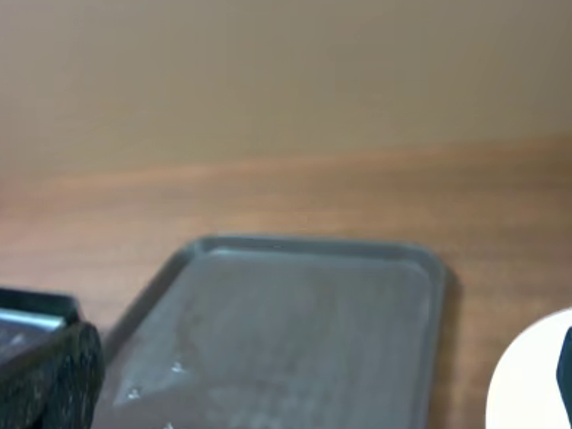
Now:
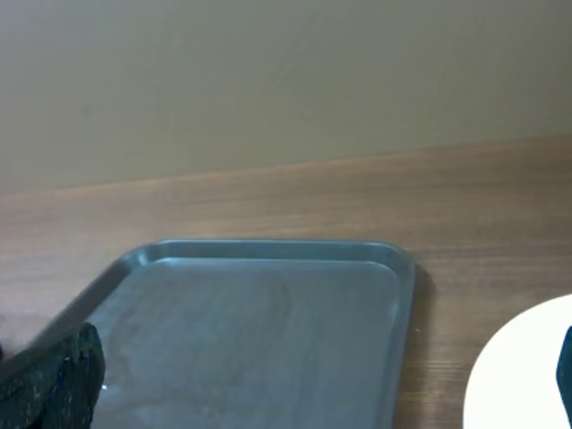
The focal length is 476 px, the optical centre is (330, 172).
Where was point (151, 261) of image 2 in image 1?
[207, 252]
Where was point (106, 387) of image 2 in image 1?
[179, 371]
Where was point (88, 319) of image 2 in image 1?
[156, 307]
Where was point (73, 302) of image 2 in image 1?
[144, 290]
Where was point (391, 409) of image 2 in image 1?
[425, 400]
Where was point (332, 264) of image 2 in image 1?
[369, 262]
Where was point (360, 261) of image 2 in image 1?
[395, 260]
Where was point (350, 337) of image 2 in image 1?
[388, 333]
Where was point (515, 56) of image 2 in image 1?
[544, 60]
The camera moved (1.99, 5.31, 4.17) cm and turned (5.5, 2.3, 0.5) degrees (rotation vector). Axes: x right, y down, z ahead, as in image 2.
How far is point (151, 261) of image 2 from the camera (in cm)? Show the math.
Same point in image 1: (207, 252)
Lens distortion: small
Without the rotation = (207, 252) rotated by (-5.5, -2.3, -0.5) degrees = (184, 302)
Disparity in y = 302 - 261 = 41 px
Pixels from centre = 302 - 172 = 130 px
Depth = (focal length × move down - pixels from centre × move ahead) / disparity = (476 × 5.31 - 130 × 4.17) / 41 = (2527.56 - 542.1) / 41 = 1985.46 / 41 = 48.4 cm
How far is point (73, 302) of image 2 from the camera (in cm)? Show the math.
Same point in image 1: (144, 290)
Lens distortion: small
Without the rotation = (144, 290) rotated by (-5.5, -2.3, -0.5) degrees = (117, 344)
Disparity in x = 117 - 73 = 44 px
Pixels from centre = 117 - 330 = -213 px
Depth = (focal length × move right - pixels from centre × move ahead) / disparity = (476 × 1.99 - (-213) × 4.17) / 44 = (947.24 - (-888.21)) / 44 = 1835.45 / 44 = 41.7 cm
